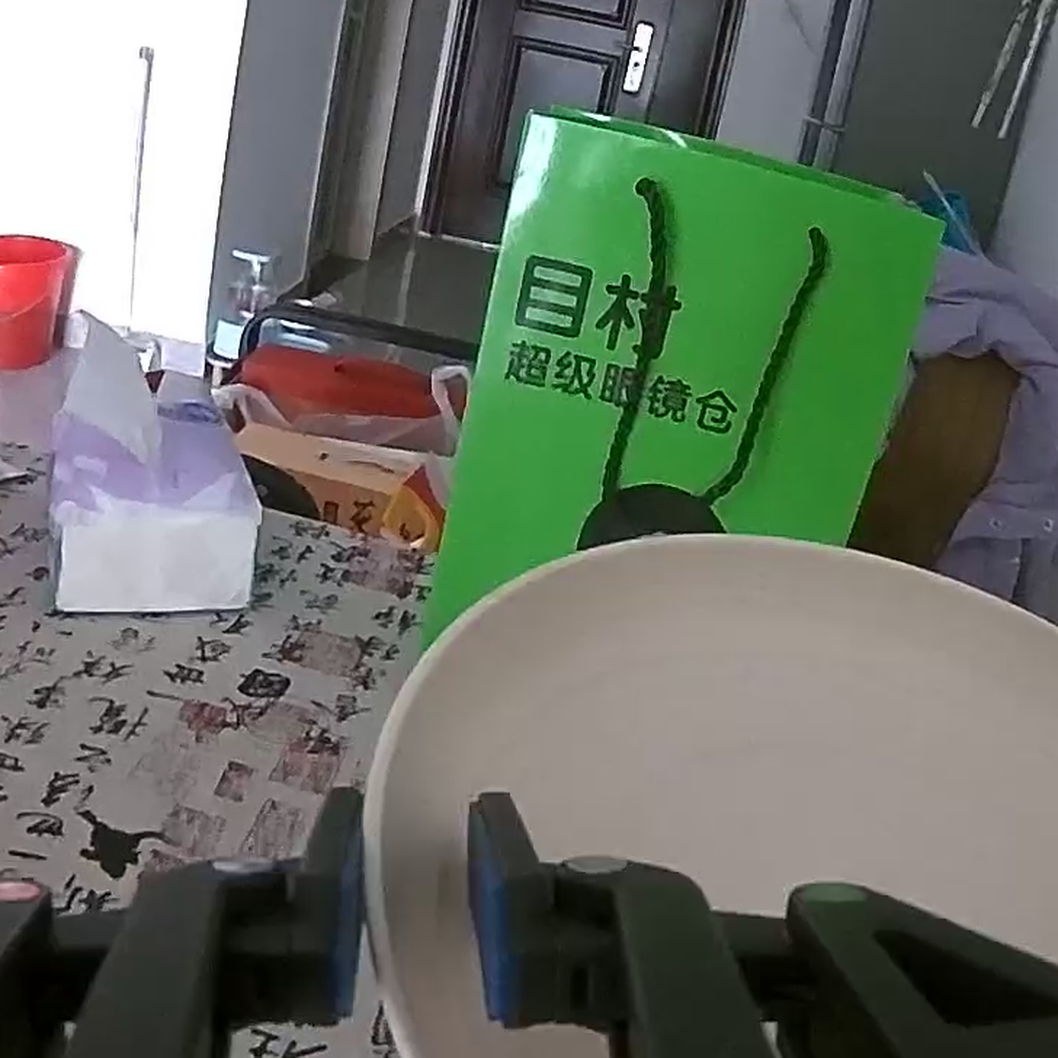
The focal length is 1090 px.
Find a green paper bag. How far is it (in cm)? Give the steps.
Position in the image: (762, 365)
Opposite edges: (475, 370), (876, 452)
Size in pixels = sqrt((876 - 475)**2 + (452 - 370)**2) = 409 px
True size ~ 18.1 cm
Distance = focal length * true size / size in pixels = 1090 * 18.1 / 409 = 48.2 cm
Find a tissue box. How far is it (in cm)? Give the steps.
Position in the image: (156, 529)
Opposite edges: (50, 494), (255, 494)
Size in pixels = 255 - 50 = 205 px
True size ~ 10.8 cm
Distance = focal length * true size / size in pixels = 1090 * 10.8 / 205 = 57.4 cm
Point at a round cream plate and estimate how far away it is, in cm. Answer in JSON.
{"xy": [762, 720], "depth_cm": 22.8}
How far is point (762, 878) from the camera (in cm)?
21.0
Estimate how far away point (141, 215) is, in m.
2.867
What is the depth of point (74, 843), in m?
0.416
